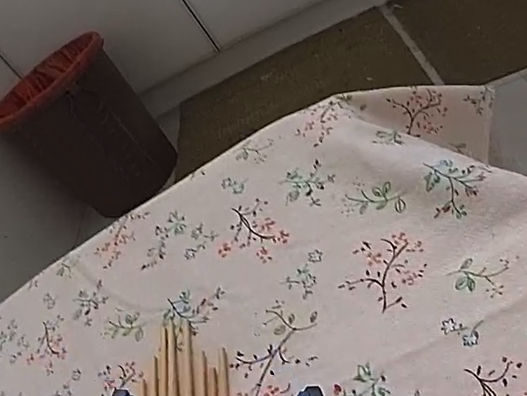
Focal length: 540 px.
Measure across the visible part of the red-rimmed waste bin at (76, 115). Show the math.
Actual span ≈ 21.8 cm
Opposite edges: (41, 165), (140, 99)
Apparent span = sqrt((140 - 41)^2 + (165 - 99)^2) = 119 px
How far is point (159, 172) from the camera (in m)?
1.019
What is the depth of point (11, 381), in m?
0.451
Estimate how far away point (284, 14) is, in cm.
100.2
